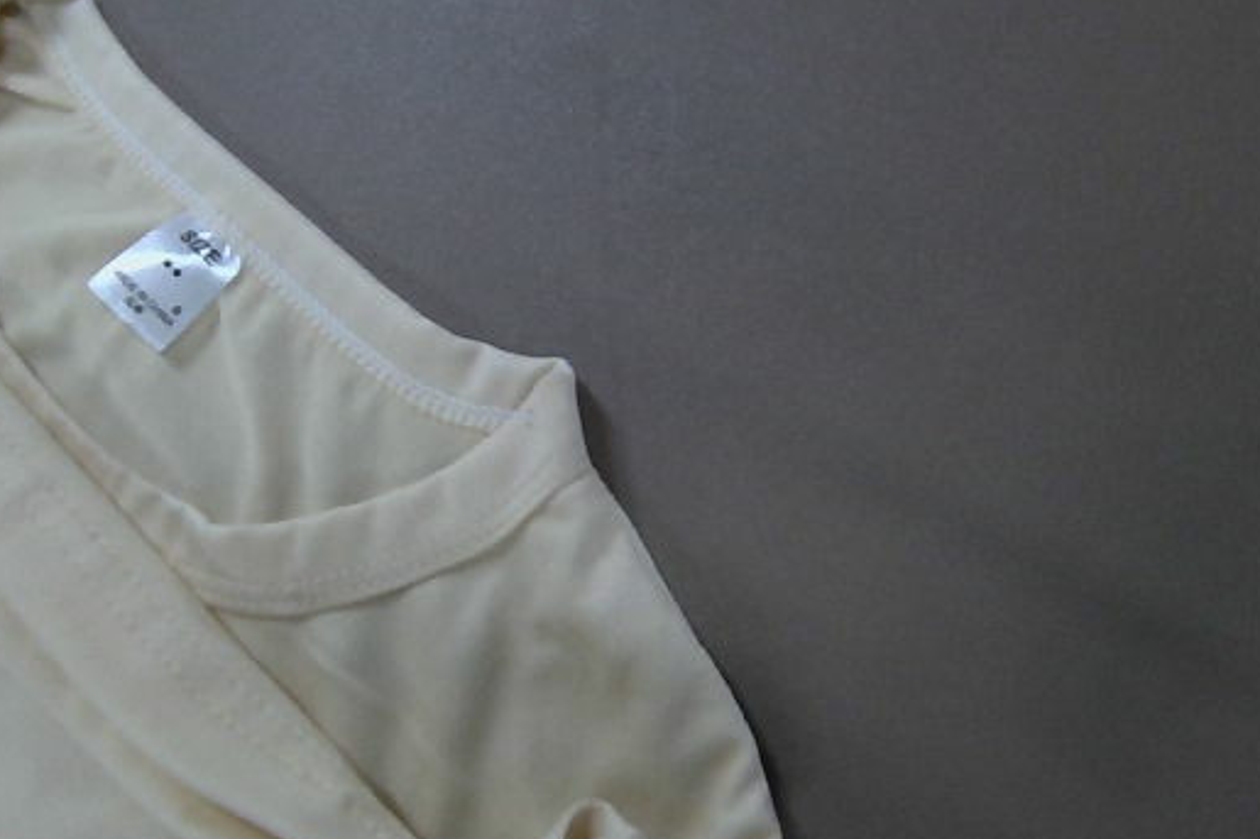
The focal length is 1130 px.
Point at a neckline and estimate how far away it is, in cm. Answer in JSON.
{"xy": [331, 558], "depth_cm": 20.9}
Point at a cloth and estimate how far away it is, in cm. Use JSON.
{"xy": [248, 668], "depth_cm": 20.6}
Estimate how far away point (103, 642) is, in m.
0.21
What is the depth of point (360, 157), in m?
0.23
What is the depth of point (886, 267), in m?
0.20
